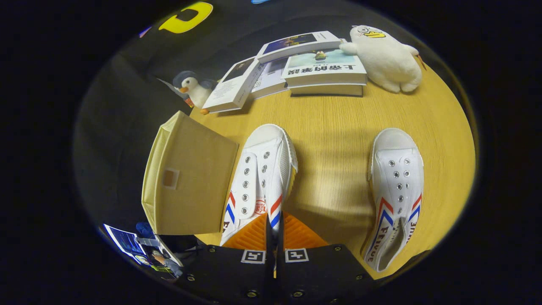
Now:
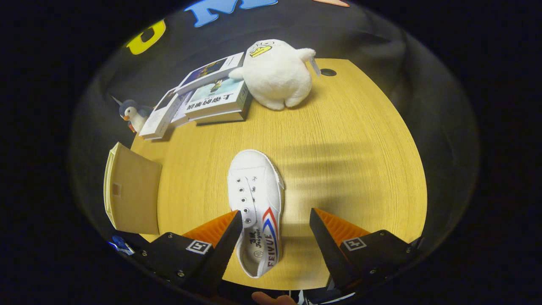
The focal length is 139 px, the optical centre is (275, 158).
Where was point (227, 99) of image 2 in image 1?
[351, 69]
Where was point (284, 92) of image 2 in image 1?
[407, 77]
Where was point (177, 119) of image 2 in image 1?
[260, 89]
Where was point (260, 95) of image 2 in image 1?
[382, 73]
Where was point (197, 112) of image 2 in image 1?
[306, 78]
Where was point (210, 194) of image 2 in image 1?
[330, 181]
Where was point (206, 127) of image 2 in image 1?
[308, 99]
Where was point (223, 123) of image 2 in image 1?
[334, 96]
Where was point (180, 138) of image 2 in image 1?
[268, 110]
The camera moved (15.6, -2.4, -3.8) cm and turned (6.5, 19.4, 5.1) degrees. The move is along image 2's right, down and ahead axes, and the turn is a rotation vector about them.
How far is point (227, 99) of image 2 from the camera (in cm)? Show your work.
Match in image 1: (351, 69)
Lens distortion: too large to triangulate
Depth ≈ 26.2 cm
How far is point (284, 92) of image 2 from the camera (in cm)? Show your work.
Match in image 1: (407, 77)
Lens distortion: too large to triangulate
Depth ≈ 25.5 cm
